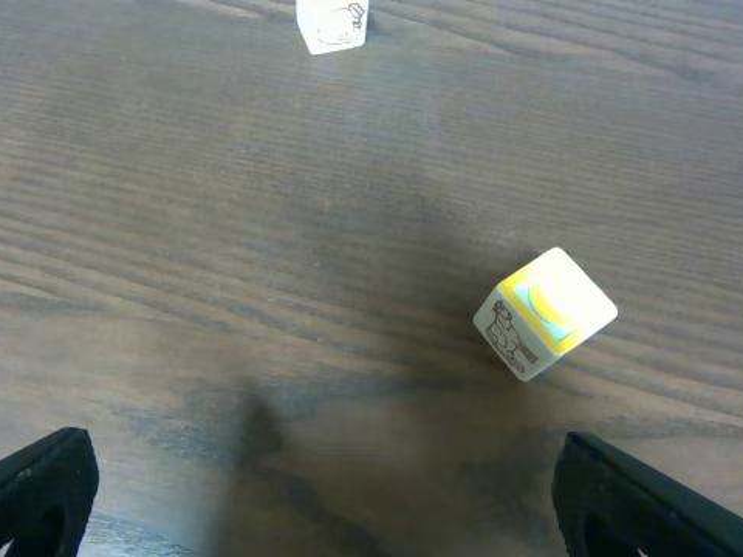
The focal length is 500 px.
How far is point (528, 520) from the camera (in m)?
0.16
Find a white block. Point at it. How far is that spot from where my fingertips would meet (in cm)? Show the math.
Where the fingertips would meet: at (315, 457), depth ~ 9.5 cm
White block: at (545, 310), depth ~ 16.2 cm
Forward = object depth - fingertip depth = 16.2 - 9.5 = 6.7 cm
Right of the fingertips ~ 7.4 cm
Down from the fingertips ~ -2.4 cm
Straight-line distance = sqrt(forward**2 + right**2 + down**2) = sqrt(6.7**2 + 7.4**2 + (-2.4)**2) = 10.3 cm
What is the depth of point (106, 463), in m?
0.17
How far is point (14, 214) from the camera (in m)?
0.21
